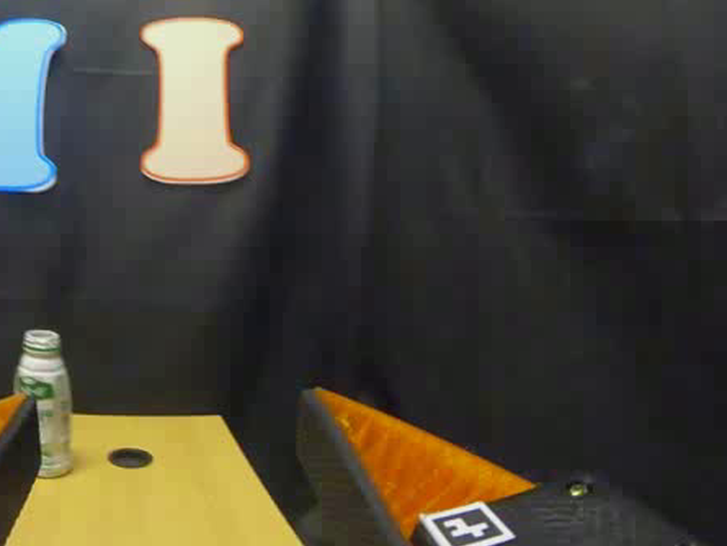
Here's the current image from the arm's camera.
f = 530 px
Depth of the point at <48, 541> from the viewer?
I'd say 34.6 centimetres.
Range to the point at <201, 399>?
It's about 78.8 centimetres away.
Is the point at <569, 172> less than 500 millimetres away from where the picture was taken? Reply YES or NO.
NO
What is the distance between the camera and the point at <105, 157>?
About 69.7 centimetres from the camera.
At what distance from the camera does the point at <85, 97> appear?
Close to 67.5 centimetres.
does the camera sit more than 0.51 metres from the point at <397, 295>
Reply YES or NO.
YES
